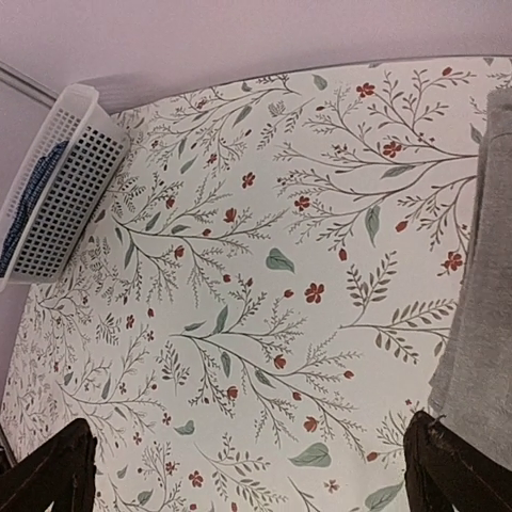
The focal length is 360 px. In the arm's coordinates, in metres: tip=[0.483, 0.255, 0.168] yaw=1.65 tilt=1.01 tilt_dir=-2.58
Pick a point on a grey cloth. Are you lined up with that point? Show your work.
Grey cloth: pixel (507, 383)
Where the gripper would land if it went straight down: (394, 408)
Offset right in the picture ~ 0.072 m
Offset up in the picture ~ 0.007 m
Picture right, in the arm's axes = (cos(yaw), sin(yaw)) = (cos(1.65), sin(1.65)) = (-0.079, 0.997)
Picture up, in the arm's axes = (-sin(yaw), cos(yaw)) = (-0.997, -0.079)
Move = offset right * picture right + offset up * picture up = 0.072 * (-0.079, 0.997) + 0.007 * (-0.997, -0.079) = (-0.013, 0.071) m
Target = tip + move = (0.483, 0.255) + (-0.013, 0.071) = (0.470, 0.326) m
Distance to move = sqrt((-0.013)**2 + 0.071**2) = 0.072 m
Lined up (within 0.02 m)? 0.072 >= 0.02, so no
